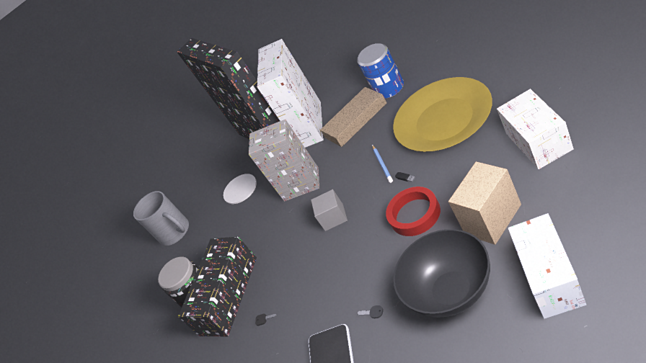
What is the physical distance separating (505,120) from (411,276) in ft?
1.144

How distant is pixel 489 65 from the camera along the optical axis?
151.1cm

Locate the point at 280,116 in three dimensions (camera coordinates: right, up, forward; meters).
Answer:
(-0.094, 0.146, 1.543)

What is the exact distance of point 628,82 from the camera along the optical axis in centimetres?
130.1

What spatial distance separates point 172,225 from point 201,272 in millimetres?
240

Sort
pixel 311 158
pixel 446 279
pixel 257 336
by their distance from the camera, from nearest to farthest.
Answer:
pixel 446 279 < pixel 257 336 < pixel 311 158

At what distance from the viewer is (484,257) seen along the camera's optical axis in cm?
113.8

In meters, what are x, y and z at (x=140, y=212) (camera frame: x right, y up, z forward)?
(-0.421, -0.071, 1.593)

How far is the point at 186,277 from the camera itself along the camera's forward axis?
1.360 m

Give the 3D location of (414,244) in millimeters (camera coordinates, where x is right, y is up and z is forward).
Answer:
(159, -110, 1199)

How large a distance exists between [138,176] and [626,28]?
1234 mm

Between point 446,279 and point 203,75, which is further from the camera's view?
point 203,75

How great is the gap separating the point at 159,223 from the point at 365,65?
1.908ft

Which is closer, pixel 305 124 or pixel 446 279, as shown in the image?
pixel 446 279

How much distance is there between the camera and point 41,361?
153.2cm

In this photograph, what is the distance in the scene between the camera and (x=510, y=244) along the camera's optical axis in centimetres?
118.2

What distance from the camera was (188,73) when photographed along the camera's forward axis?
6.920ft

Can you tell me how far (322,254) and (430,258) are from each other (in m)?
0.244

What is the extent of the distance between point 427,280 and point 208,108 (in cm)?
95.4

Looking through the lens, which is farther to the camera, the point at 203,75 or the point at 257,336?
the point at 203,75

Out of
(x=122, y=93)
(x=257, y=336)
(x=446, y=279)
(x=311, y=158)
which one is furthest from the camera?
(x=122, y=93)

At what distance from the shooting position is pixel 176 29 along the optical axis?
7.719 feet

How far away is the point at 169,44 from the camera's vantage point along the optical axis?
2304 millimetres
